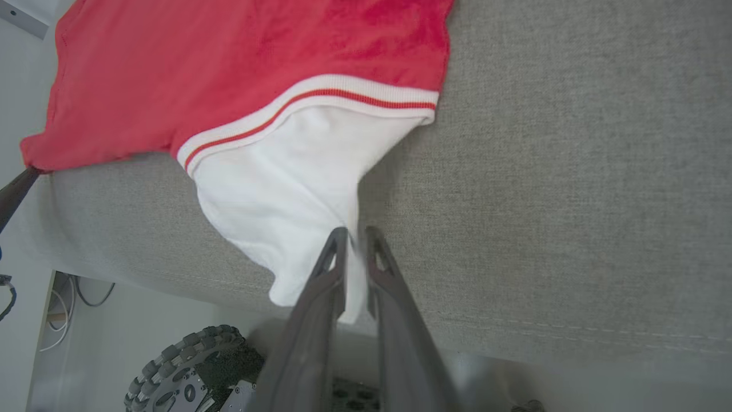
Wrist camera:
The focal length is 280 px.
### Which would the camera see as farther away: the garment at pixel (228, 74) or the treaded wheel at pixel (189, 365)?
the treaded wheel

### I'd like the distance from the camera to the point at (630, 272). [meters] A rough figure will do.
around 0.10 meters

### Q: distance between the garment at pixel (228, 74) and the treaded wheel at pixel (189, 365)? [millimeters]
around 441 millimeters

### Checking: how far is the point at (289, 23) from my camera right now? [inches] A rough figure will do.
around 6 inches

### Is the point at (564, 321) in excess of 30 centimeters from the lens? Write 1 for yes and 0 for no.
0

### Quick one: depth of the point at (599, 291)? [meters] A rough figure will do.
around 0.11 meters

